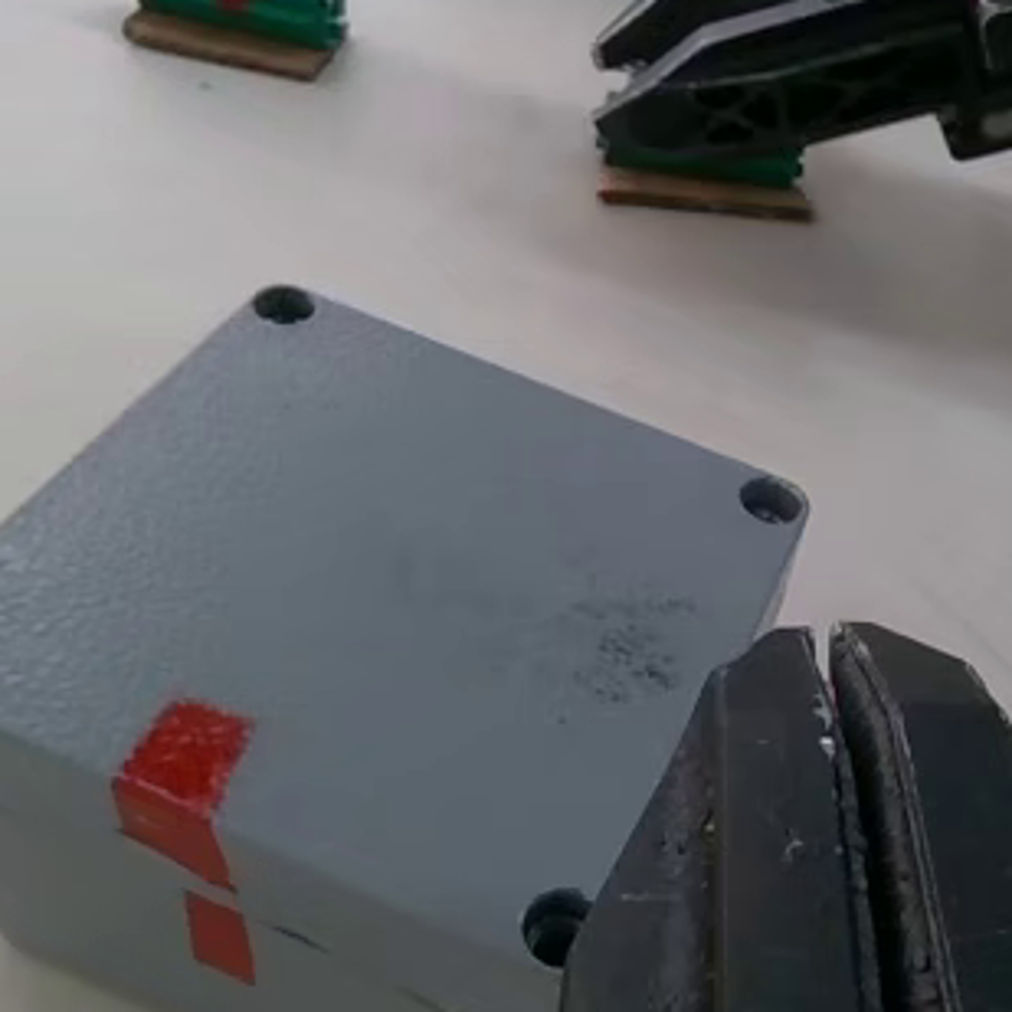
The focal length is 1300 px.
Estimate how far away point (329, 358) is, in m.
0.163
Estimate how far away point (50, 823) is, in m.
0.131
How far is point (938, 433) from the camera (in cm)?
26.3
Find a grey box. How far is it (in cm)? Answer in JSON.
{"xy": [319, 682], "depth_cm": 13.0}
